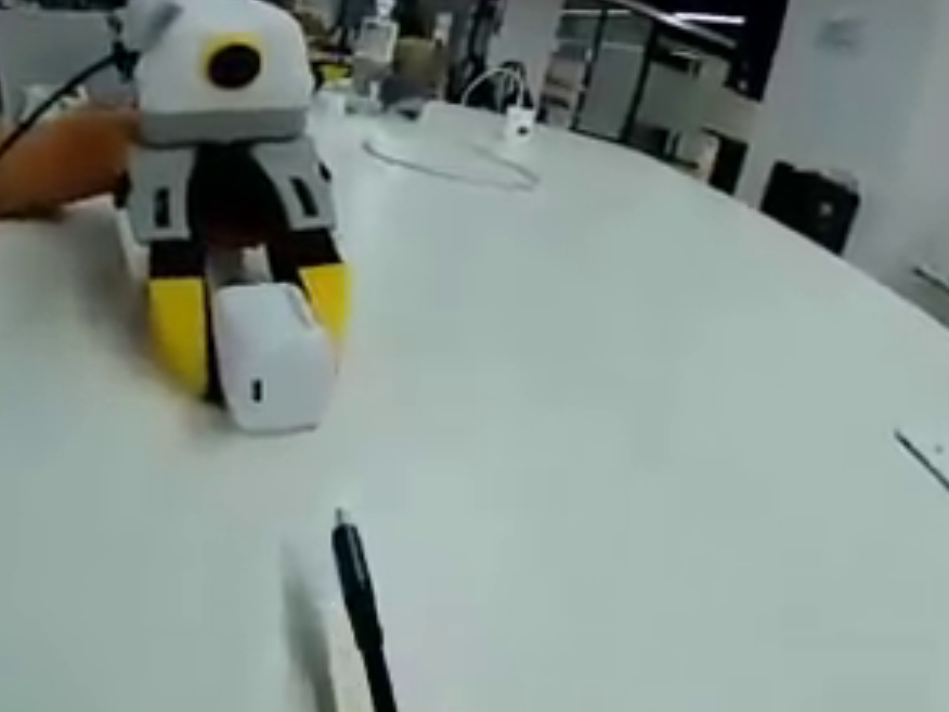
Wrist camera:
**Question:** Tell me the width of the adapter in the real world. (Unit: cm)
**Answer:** 4.0 cm

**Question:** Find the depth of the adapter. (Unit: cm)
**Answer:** 22.3 cm

